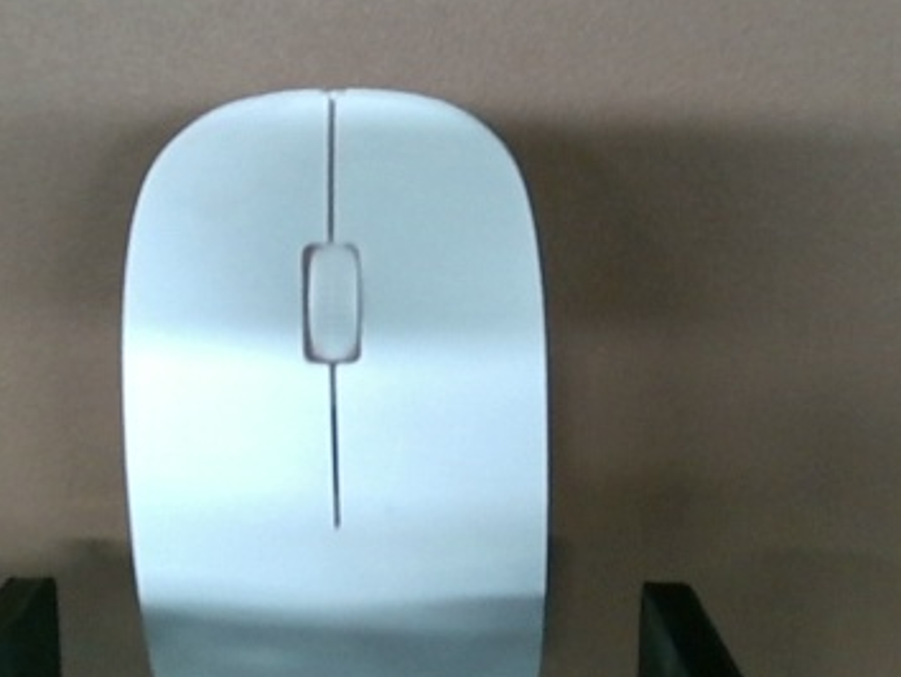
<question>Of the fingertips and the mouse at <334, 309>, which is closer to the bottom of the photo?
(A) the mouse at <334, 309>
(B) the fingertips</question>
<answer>(B)</answer>
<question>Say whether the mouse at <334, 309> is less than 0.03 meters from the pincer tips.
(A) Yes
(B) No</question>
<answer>(B)</answer>
